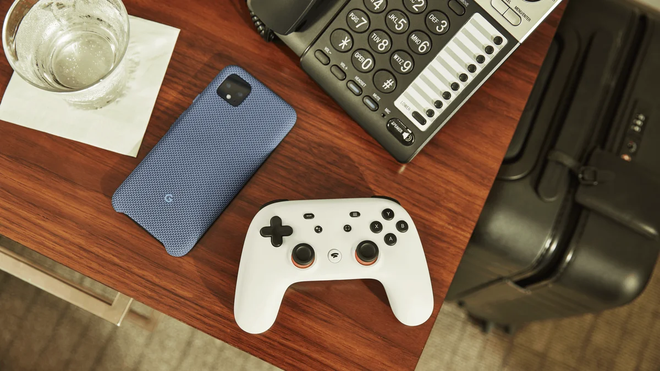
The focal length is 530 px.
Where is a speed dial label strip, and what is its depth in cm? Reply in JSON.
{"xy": [451, 71], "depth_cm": 43.1}
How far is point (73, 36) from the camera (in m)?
0.464
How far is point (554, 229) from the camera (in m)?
0.584
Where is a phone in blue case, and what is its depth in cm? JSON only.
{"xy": [204, 159], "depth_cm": 44.8}
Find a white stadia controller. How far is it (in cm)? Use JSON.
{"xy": [330, 255], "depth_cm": 41.7}
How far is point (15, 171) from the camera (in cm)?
45.4
